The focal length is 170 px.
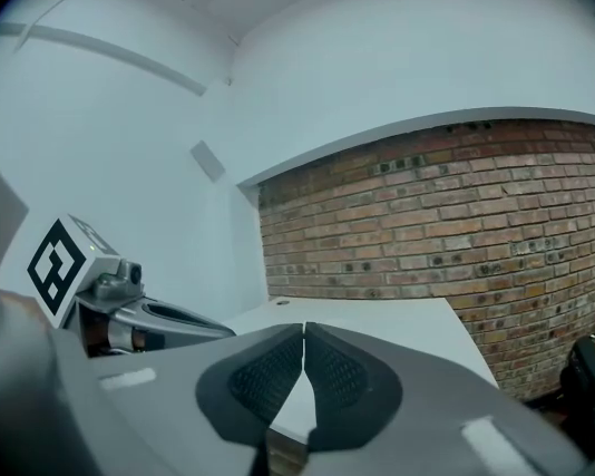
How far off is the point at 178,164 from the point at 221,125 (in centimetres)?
40.4

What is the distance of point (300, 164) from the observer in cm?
77.8

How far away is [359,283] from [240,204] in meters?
0.750

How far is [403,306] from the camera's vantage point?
1.738 feet

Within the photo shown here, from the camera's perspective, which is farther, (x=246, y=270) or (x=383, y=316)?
(x=246, y=270)

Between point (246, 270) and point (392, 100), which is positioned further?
point (246, 270)

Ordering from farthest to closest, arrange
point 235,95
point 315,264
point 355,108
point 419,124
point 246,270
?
point 235,95, point 246,270, point 315,264, point 355,108, point 419,124

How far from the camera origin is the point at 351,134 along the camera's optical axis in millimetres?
577

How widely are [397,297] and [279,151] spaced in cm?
83.6

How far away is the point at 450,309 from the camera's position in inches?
15.73

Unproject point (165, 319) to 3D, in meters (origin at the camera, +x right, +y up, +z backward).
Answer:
(-0.105, -0.063, -0.106)

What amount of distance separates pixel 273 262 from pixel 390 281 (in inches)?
24.31

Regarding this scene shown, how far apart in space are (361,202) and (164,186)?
95.1cm

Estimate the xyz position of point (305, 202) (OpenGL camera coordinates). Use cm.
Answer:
(4.2, 18.2, -84.6)

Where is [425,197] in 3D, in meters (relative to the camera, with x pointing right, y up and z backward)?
(0.502, 0.165, -0.558)

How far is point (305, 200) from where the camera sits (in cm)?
84.7

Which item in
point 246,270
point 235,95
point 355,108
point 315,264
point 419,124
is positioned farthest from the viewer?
point 235,95

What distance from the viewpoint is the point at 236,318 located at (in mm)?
653

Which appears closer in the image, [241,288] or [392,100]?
[392,100]

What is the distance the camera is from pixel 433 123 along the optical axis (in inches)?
18.15

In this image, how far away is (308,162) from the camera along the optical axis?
769 mm

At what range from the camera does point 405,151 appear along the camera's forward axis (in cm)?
59.4

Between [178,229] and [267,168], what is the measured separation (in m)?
0.535
